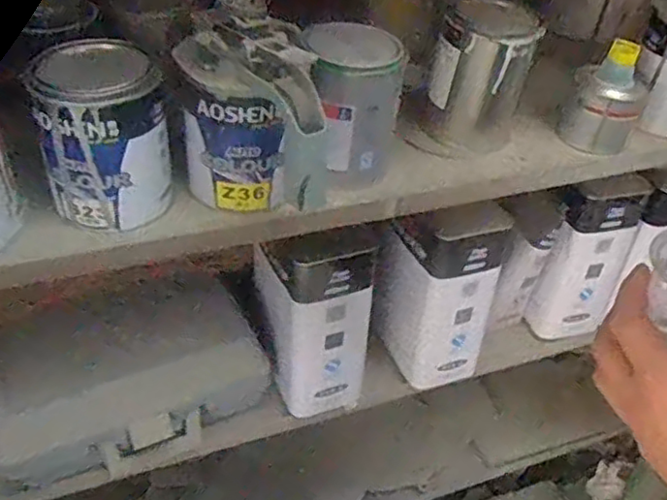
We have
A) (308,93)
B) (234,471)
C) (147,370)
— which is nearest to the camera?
(308,93)

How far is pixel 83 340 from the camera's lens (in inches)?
28.81

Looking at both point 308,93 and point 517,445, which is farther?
point 517,445

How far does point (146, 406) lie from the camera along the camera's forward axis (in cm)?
74.3

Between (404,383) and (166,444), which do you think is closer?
(166,444)

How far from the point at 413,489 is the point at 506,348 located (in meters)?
0.407

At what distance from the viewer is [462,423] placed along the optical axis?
4.275ft

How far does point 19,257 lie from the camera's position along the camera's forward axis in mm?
540

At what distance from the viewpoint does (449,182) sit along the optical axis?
665 mm

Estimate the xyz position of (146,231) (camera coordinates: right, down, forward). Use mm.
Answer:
(-170, -17, 584)

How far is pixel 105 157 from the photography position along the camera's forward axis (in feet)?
1.735

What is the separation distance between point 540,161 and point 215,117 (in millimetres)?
379

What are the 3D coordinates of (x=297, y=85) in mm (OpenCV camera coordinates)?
(-30, -136, 532)

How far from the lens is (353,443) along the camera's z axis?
125.6 centimetres

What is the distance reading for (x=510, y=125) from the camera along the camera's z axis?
0.746 m

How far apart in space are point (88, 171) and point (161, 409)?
33.9 centimetres

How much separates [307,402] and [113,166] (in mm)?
427

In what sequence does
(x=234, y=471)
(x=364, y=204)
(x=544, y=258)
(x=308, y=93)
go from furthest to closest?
(x=234, y=471) > (x=544, y=258) > (x=364, y=204) > (x=308, y=93)

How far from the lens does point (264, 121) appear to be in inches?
21.65

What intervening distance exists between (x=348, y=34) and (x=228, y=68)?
0.492 feet

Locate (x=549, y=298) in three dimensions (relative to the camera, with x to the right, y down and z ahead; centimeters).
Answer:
(32.1, 7.3, 95.5)

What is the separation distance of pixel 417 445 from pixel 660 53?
0.844 metres

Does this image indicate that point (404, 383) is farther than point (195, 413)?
Yes
